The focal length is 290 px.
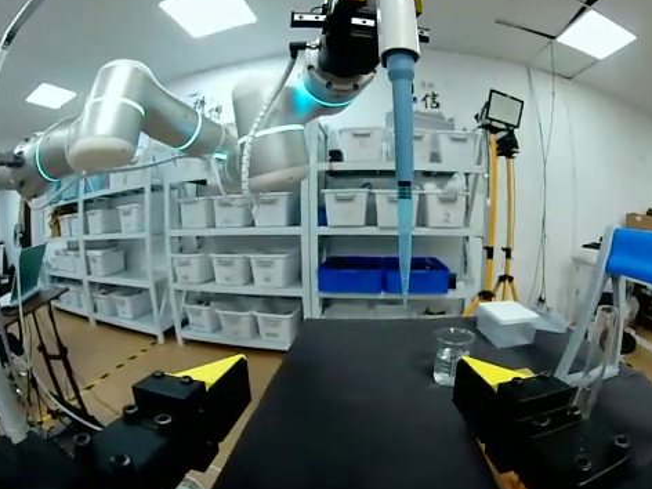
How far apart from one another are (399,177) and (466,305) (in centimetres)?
233.9

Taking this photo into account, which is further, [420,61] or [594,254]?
[420,61]

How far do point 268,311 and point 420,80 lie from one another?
2316 millimetres

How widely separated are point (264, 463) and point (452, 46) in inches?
115.94

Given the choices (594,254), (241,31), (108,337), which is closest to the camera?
(594,254)

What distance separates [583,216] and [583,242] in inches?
10.28

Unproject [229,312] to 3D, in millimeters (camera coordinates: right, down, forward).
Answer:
(-724, 500, 2058)

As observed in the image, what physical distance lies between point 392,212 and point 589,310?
1.473 meters

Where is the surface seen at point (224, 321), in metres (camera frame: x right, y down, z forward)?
(-0.786, 0.574, 2.087)

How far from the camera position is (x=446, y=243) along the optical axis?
2.267 metres

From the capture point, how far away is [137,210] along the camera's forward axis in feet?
6.983

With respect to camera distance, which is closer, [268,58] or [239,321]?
[239,321]

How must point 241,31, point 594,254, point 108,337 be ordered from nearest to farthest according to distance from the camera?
point 594,254
point 241,31
point 108,337

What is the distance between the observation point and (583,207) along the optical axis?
78.48 inches

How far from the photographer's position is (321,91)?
1.168ft

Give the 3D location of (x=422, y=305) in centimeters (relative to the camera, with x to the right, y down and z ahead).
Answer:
(76.9, 49.4, 222.4)

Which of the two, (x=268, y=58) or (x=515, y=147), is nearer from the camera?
(x=515, y=147)

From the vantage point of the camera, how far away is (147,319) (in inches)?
93.30

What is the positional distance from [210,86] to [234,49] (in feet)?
1.563

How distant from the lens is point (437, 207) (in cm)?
171.4

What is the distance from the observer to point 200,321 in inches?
86.10

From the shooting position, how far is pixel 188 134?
56.3 centimetres

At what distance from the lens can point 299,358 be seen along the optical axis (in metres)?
0.535
